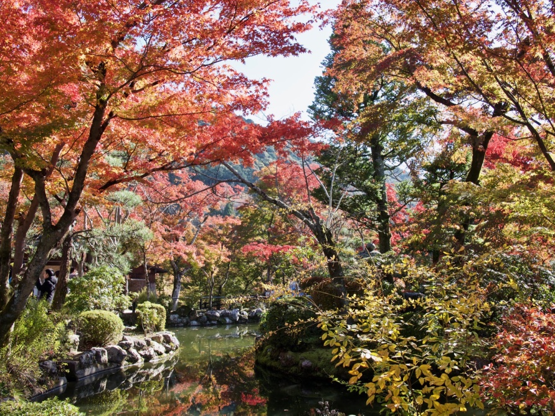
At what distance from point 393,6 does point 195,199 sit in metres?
11.6

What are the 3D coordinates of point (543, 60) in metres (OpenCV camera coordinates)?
(3.93, -2.18, 5.83)

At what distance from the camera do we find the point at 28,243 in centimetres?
1024

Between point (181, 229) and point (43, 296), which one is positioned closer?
point (43, 296)

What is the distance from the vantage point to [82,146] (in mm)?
6717

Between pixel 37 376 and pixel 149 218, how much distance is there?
9382mm

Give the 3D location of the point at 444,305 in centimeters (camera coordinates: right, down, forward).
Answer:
(108, 63, 255)

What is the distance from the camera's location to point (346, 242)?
1430 centimetres

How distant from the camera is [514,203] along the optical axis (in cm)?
529

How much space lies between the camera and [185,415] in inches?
226

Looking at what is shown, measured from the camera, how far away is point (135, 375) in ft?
26.7

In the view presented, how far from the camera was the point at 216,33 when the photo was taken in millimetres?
4694

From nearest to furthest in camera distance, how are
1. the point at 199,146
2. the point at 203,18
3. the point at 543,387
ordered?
1. the point at 543,387
2. the point at 203,18
3. the point at 199,146

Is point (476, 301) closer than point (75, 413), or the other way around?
point (476, 301)

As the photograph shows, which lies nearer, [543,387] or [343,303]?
[543,387]

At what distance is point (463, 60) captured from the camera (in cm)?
645

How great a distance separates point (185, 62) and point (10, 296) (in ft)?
16.3

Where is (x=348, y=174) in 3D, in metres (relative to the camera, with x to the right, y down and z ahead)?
(2.23, -1.05, 12.45)

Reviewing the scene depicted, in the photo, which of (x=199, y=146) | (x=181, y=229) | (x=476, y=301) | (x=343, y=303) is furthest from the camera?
(x=181, y=229)

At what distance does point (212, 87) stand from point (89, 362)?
601 cm

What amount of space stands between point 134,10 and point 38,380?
5715mm

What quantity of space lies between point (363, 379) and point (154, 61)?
612 centimetres

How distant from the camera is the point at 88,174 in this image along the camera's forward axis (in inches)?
330
